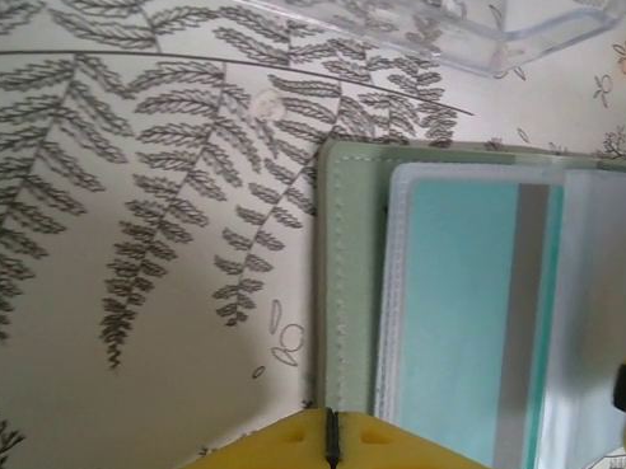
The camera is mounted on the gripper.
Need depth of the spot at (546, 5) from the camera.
13.6 cm or so.
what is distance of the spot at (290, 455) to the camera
7.2 cm or so.
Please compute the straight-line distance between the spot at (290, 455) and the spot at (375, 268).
Around 4.8 cm, point to point.
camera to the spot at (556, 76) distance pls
Around 14.1 cm.
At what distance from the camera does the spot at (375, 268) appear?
It's roughly 10.9 cm from the lens.
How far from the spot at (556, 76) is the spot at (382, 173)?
Roughly 7.1 cm.
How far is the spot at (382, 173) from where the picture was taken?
Estimated at 10.9 cm.
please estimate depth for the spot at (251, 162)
I'd say 9.5 cm.
